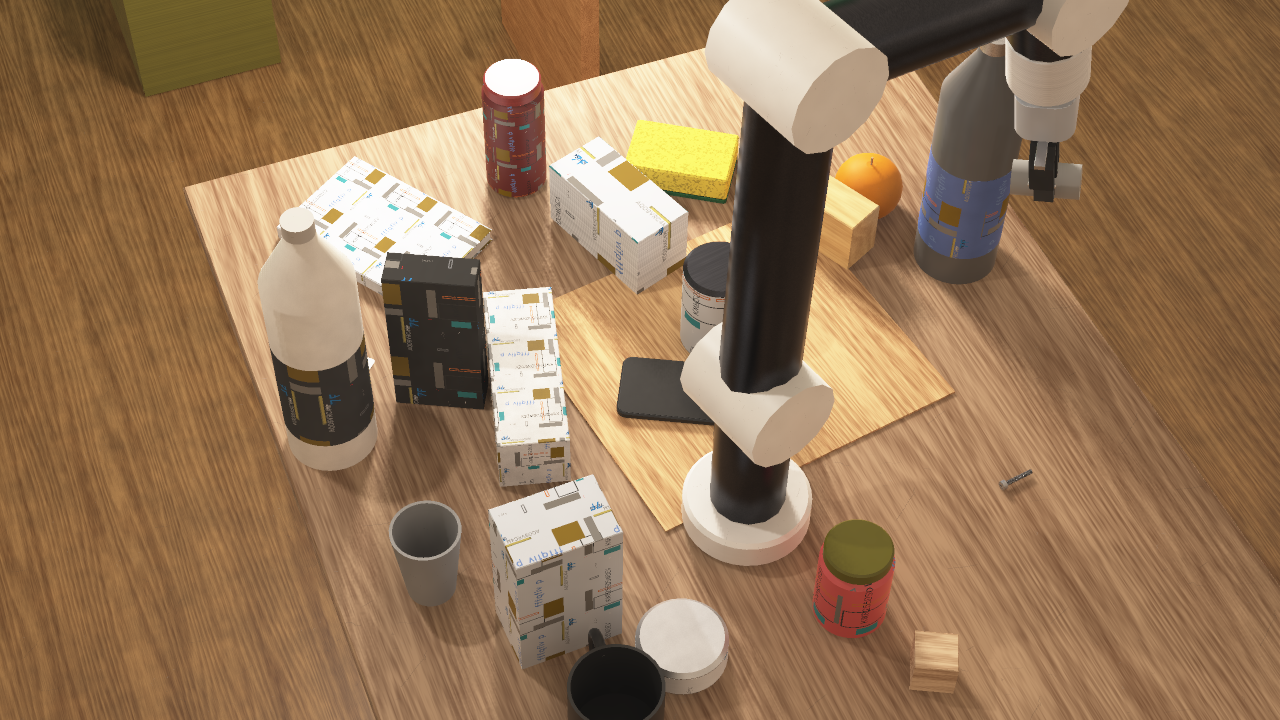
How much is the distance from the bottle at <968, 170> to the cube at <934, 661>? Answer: My estimate is 1.7 ft.
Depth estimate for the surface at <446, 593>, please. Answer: Roughly 6.3 ft.
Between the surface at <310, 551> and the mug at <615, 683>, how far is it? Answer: They're about 4.3 ft apart.
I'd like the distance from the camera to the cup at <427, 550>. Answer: About 6.3 ft.
